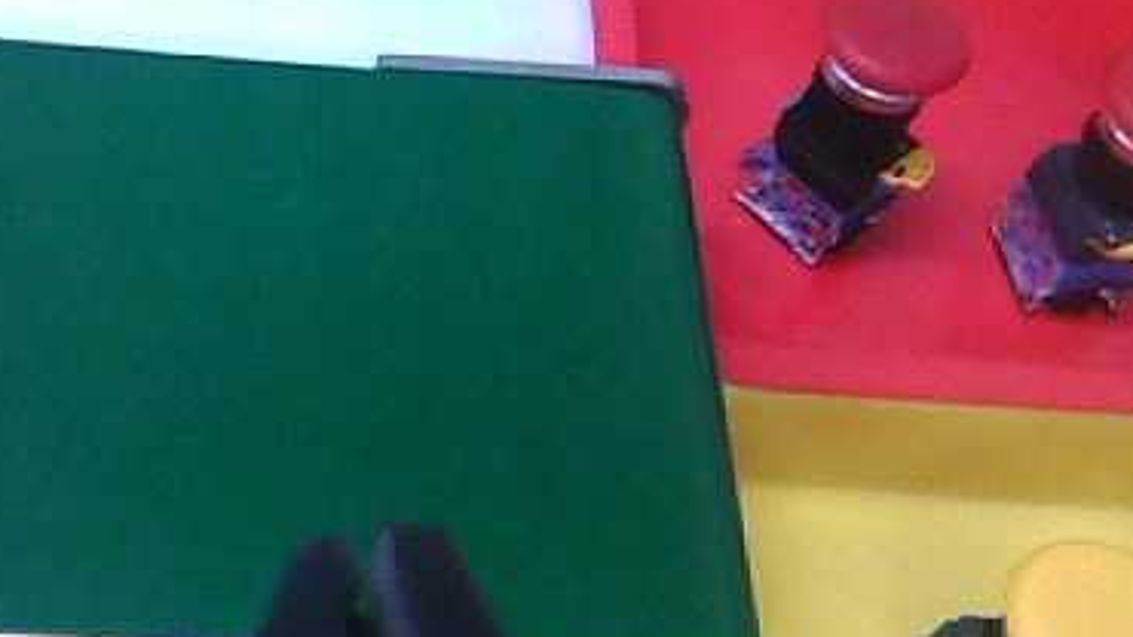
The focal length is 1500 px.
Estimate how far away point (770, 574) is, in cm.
37.3
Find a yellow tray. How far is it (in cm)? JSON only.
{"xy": [892, 512], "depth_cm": 38.6}
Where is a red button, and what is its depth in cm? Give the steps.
Position in the image: (898, 38)
Edges: (828, 39), (966, 39)
Span in pixels = 966 − 828 = 138 px
Real span ≈ 3.5 cm
Depth = focal length × real span / span in pixels = 1500 × 3.5 / 138 = 38.0 cm
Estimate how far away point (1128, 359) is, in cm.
42.3
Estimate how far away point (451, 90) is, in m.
0.366
